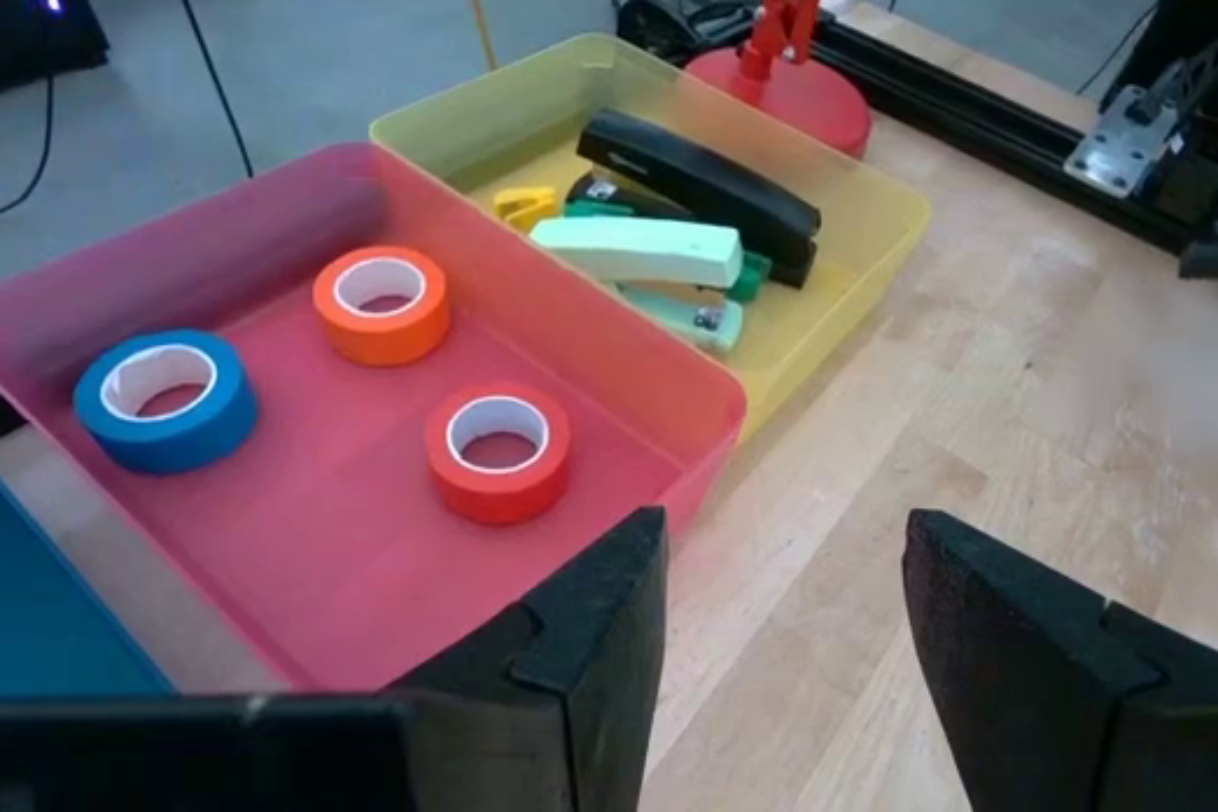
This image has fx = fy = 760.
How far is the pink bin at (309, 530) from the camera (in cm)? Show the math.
Physical size ≈ 19.5 cm
Edges: (174, 561), (509, 232)
Size in pixels = √((509 - 174)² + (561 - 232)²) = 470 px
Depth = focal length × physical size / size in pixels = 760 × 19.5 / 470 = 31.5 cm
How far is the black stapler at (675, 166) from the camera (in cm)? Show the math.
Physical size ≈ 15.0 cm
Edges: (596, 116), (814, 256)
Size in pixels = √((814 - 596)² + (256 - 116)²) = 259 px
Depth = focal length × physical size / size in pixels = 760 × 15.0 / 259 = 44.0 cm
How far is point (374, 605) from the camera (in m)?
0.299
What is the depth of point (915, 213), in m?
0.425
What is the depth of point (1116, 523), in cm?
37.6
